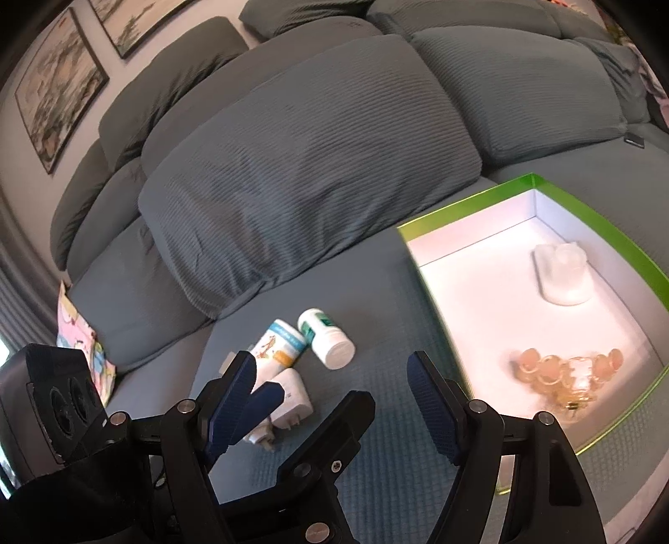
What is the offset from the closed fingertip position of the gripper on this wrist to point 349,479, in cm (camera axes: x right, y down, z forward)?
(1.4, 12.9, 4.7)

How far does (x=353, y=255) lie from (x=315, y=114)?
244 mm

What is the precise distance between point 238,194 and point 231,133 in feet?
0.369

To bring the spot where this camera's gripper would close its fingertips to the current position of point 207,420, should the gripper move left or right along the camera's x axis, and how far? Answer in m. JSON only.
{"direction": "left", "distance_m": 0.039}

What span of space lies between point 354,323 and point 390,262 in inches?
4.31

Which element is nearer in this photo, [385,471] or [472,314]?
[385,471]

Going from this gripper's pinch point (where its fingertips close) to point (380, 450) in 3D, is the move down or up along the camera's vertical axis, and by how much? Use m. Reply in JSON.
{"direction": "down", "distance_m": 0.103}

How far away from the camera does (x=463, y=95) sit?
0.339 meters

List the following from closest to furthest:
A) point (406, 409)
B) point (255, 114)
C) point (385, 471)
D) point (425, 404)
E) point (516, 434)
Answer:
point (516, 434) < point (425, 404) < point (385, 471) < point (406, 409) < point (255, 114)

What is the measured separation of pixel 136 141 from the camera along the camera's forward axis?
0.494m

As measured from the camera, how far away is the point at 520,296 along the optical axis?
0.210m

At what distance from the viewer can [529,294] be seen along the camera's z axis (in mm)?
205

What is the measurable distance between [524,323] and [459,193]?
294 mm

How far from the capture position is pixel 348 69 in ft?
1.029

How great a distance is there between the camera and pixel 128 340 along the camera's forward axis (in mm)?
544

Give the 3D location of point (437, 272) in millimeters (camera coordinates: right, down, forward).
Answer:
(127, -17, 295)

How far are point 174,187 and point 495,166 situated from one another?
2.080 feet

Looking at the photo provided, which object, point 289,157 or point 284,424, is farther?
point 289,157

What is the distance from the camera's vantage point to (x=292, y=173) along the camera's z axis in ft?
1.240

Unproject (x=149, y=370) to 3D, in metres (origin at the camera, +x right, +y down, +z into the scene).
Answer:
(-0.491, 0.227, 0.541)

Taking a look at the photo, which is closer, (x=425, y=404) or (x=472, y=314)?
(x=425, y=404)

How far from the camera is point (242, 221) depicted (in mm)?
431

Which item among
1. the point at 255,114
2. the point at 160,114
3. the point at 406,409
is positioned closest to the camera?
the point at 406,409

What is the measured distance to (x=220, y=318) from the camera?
1.794ft

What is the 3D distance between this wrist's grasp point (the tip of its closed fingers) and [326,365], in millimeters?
142

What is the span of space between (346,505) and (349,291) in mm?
274

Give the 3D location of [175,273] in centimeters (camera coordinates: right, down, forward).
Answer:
(-33.9, -2.9, 48.8)
